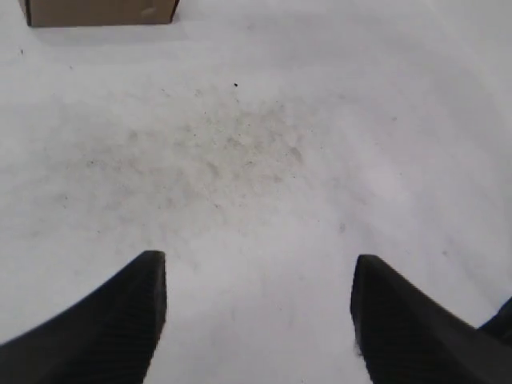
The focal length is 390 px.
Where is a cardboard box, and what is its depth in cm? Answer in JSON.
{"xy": [42, 12], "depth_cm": 36.6}
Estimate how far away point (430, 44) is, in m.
0.67
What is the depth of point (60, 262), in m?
0.28
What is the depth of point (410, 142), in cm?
51.0
